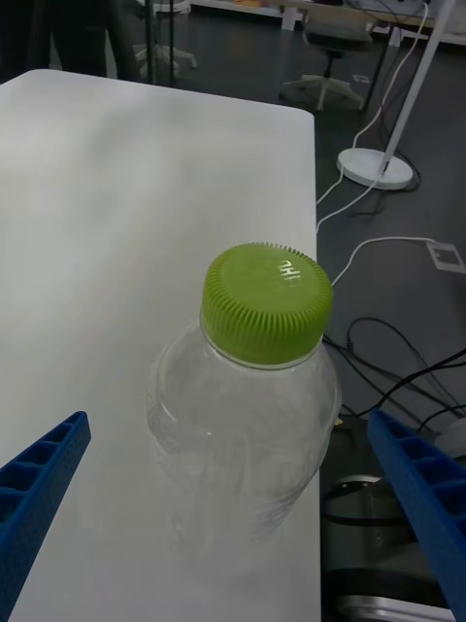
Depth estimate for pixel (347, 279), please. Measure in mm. 1587
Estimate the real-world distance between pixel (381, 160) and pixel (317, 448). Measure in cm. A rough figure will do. 256
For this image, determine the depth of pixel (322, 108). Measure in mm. 3101
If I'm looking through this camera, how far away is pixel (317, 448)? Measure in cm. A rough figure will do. 11
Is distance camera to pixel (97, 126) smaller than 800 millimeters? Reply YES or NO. YES
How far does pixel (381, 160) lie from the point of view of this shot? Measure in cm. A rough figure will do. 231
